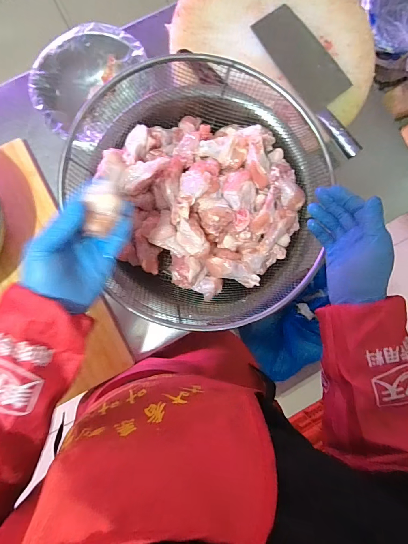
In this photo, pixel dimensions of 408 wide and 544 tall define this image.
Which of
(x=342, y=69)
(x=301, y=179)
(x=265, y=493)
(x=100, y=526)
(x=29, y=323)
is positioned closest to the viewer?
(x=100, y=526)

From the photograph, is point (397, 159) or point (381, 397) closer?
point (381, 397)

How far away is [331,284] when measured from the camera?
0.423m

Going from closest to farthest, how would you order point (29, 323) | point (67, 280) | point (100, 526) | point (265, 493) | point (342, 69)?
point (100, 526) → point (265, 493) → point (29, 323) → point (67, 280) → point (342, 69)

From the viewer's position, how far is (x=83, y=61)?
0.583 meters

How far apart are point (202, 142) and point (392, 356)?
1.339 ft

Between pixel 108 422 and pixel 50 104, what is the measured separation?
1.736 feet

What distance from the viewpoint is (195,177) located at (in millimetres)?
505

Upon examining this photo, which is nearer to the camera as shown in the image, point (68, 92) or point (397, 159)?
point (68, 92)

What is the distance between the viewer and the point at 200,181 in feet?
1.631

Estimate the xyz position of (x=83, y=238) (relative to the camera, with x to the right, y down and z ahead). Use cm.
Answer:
(-13.5, -3.8, 36.2)

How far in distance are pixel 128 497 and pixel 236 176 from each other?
0.437 meters

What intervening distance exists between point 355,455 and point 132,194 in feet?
1.489

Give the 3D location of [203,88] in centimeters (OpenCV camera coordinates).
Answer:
(0.0, -30.4, 53.5)

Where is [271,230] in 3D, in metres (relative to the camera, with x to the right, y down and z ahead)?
(0.109, -0.066, 0.517)

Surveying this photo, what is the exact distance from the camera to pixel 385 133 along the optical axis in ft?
2.194

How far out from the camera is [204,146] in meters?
0.530

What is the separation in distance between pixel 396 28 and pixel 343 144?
0.894 m

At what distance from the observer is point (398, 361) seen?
349 millimetres

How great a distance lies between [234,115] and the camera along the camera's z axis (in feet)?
1.872

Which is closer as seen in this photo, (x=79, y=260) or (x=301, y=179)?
(x=79, y=260)

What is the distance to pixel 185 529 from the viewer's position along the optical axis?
0.637 feet

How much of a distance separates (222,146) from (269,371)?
0.889 meters
